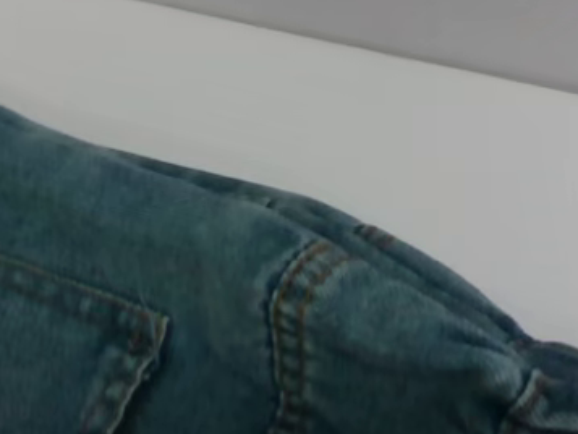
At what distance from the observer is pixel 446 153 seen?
318 millimetres

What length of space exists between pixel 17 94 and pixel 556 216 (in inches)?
7.26

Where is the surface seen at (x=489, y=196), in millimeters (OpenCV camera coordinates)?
(61, -6, 307)

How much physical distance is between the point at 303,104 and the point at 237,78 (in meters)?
0.026

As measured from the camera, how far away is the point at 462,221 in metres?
0.302

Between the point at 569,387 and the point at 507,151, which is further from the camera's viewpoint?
the point at 507,151

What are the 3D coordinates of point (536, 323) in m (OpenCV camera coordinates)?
(0.069, 0.030, 0.281)

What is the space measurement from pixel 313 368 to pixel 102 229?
0.077m

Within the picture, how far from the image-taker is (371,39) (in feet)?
1.129

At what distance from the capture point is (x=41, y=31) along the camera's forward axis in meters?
0.358

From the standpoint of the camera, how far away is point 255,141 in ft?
1.062

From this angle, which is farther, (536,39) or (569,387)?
(536,39)

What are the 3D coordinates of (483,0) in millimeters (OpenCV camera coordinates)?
(61, -68, 316)

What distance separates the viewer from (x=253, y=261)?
0.263m

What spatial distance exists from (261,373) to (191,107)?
11.1 centimetres

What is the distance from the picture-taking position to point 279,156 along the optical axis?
32.0cm

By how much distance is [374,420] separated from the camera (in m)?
0.244

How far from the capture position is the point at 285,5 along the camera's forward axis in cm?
34.4

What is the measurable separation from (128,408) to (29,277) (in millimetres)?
54

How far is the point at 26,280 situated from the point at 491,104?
160 mm
